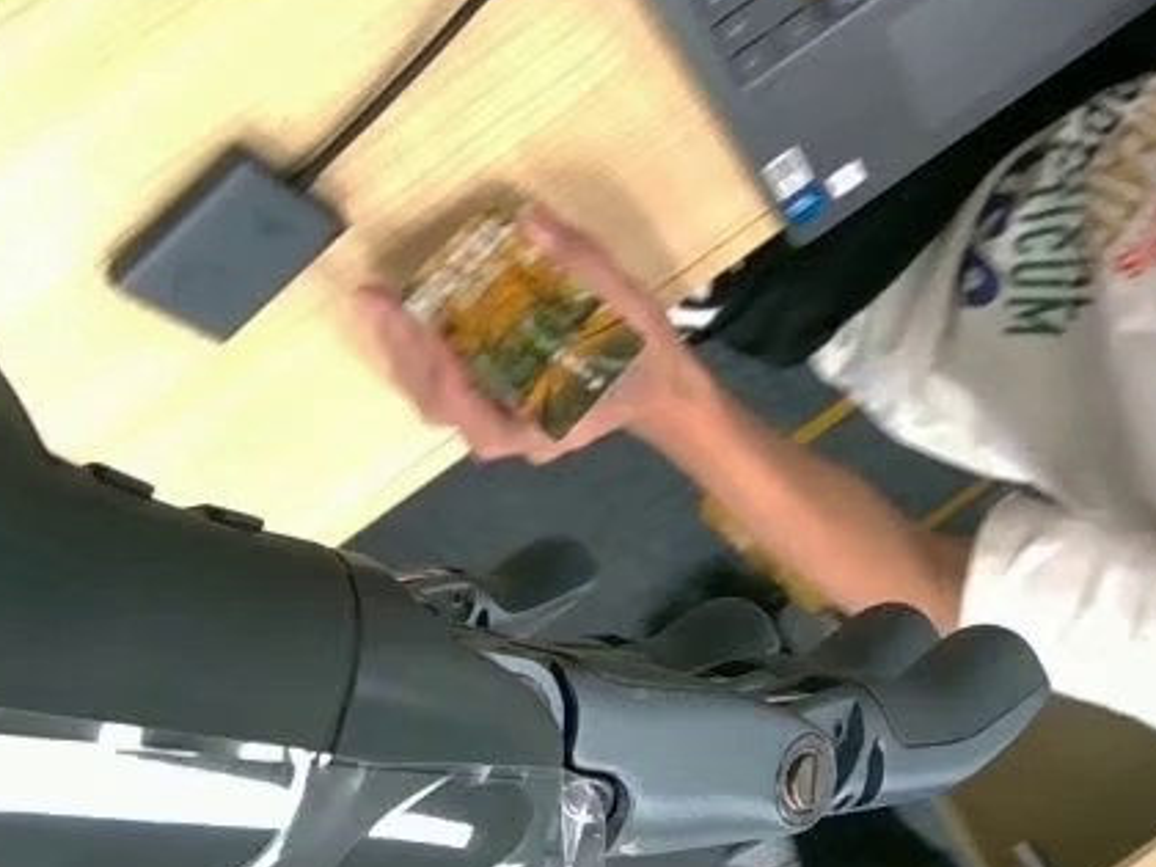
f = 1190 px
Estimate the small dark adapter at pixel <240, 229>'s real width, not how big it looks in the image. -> 6.6 cm.
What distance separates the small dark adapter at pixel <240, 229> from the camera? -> 42.9 cm.
